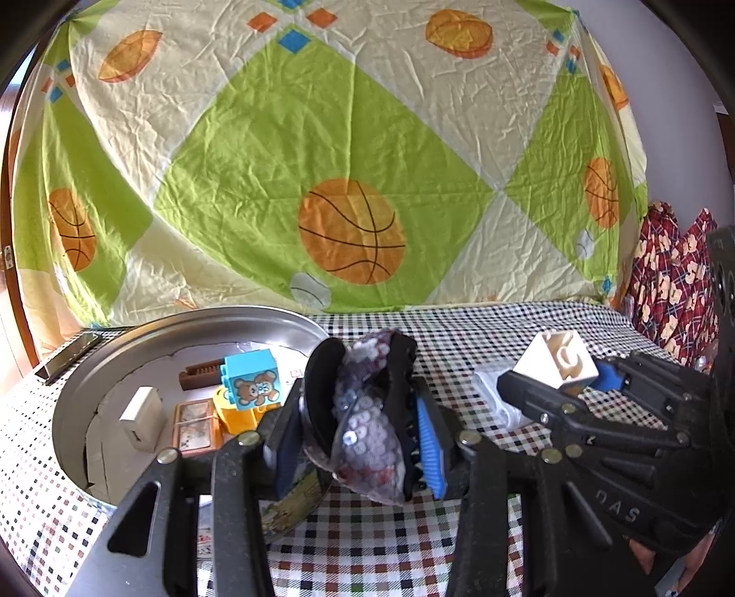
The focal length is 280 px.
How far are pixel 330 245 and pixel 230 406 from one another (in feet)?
0.872

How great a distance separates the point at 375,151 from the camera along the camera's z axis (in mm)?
340

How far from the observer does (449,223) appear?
15.90 inches

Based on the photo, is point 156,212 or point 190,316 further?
point 156,212

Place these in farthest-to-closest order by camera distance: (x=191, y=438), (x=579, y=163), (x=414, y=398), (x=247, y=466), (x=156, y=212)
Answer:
(x=579, y=163), (x=156, y=212), (x=191, y=438), (x=414, y=398), (x=247, y=466)

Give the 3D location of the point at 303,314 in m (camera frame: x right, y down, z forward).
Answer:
(-0.091, 0.001, 0.452)

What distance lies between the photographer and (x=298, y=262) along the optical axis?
403mm

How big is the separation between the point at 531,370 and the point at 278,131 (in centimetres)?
38.4

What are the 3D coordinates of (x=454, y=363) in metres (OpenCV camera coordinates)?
(0.113, 0.060, 0.319)

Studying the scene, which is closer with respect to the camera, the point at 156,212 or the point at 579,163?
the point at 156,212

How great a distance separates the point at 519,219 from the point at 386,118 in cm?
28.1

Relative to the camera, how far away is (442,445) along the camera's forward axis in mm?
74

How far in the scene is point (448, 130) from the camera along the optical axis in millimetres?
339

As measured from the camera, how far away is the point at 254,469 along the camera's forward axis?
0.067m

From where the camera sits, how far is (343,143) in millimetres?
329

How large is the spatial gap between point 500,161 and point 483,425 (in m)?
0.395

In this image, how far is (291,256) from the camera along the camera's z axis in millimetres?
395

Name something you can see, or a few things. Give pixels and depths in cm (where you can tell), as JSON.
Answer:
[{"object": "red patterned cloth", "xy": [671, 276]}, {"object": "small framed tile", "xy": [195, 425], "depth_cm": 18.4}, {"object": "brown comb", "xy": [202, 373], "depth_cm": 26.0}, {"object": "round metal tin", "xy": [92, 368]}, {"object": "blue bear block", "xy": [253, 379], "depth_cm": 18.6}, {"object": "white box", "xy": [143, 416], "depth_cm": 16.4}]
